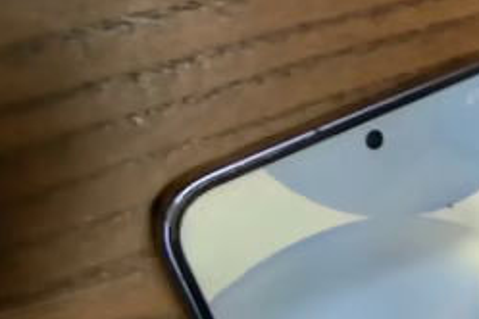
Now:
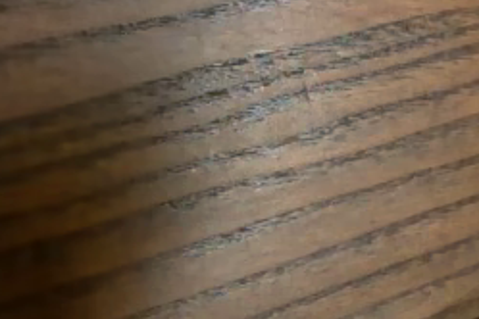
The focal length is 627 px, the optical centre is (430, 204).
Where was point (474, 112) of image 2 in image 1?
out of view
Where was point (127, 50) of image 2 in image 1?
out of view
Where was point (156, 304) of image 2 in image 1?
out of view
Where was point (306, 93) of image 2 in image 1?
out of view
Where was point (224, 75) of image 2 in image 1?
out of view
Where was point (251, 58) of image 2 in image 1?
out of view
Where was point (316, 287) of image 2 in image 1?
out of view
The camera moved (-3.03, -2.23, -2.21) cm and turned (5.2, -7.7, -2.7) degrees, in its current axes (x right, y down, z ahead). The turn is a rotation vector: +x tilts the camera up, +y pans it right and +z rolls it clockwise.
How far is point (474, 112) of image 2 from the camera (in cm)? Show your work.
Same point in image 1: out of view, so can't triangulate
Estimated depth ≈ 12.4 cm
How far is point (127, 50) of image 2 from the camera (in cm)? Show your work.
Same point in image 1: out of view, so can't triangulate
Estimated depth ≈ 9.6 cm
